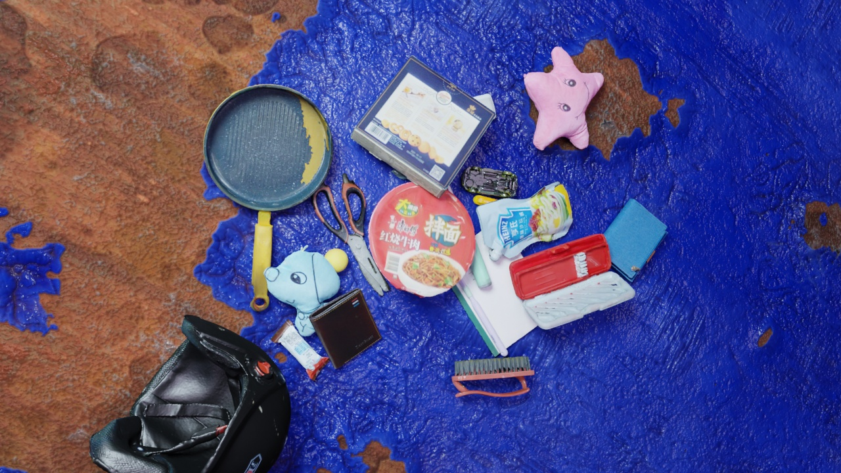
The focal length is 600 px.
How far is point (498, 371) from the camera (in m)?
1.046
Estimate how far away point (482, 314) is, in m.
1.076
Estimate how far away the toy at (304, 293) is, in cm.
97.9
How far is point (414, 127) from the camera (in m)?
0.996
